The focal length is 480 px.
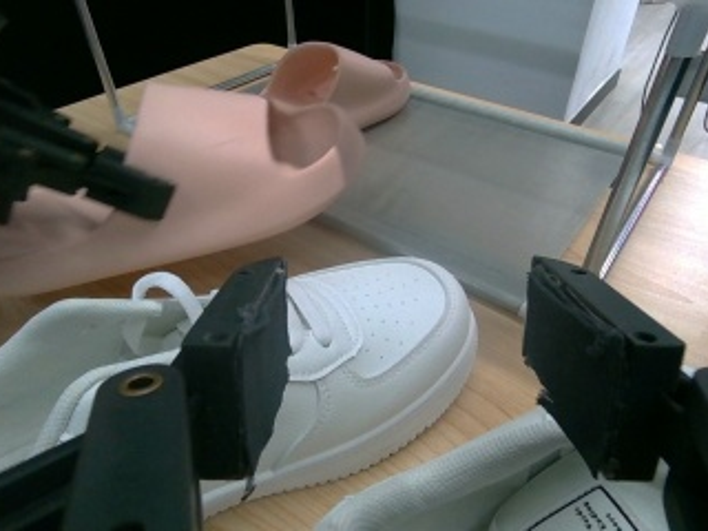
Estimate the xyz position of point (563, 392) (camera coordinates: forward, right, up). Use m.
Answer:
(0.087, 0.038, -0.023)

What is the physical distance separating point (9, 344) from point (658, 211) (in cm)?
43.1

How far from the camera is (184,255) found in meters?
0.285

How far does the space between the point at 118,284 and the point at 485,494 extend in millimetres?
275

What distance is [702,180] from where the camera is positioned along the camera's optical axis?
1.360ft

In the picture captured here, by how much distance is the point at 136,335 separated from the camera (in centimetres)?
20.3

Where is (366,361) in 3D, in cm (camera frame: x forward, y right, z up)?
(20.5, 0.5, -4.1)

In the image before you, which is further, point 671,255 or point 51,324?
point 671,255

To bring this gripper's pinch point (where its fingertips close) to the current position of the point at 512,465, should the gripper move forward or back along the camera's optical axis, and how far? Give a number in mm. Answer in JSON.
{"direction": "forward", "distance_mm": 34}

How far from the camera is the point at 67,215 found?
0.913ft

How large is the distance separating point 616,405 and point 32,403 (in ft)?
0.741

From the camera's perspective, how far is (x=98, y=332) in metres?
0.193

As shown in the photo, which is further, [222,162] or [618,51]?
[618,51]

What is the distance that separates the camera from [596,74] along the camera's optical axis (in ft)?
5.967

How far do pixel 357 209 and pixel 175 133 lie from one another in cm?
15.9

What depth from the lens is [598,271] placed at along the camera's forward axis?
0.248 metres

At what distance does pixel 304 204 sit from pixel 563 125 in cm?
32.8

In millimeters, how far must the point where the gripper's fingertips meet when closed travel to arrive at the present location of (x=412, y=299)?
124

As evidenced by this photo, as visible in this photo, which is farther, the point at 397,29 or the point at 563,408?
the point at 397,29

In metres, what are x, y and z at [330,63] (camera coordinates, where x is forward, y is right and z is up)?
(0.474, -0.023, 0.200)

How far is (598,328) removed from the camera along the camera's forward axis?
7.5cm

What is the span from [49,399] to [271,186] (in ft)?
0.491

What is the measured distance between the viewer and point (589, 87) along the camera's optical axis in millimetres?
1810

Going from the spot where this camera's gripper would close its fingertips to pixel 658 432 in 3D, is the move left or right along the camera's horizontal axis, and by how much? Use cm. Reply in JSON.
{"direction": "right", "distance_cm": 3.5}

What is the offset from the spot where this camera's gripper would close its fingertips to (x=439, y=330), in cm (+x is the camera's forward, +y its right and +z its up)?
(11.5, 2.9, -2.4)

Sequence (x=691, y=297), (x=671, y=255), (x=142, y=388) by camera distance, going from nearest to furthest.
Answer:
(x=142, y=388)
(x=691, y=297)
(x=671, y=255)

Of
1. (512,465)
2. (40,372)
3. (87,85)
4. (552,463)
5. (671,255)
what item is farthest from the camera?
(87,85)
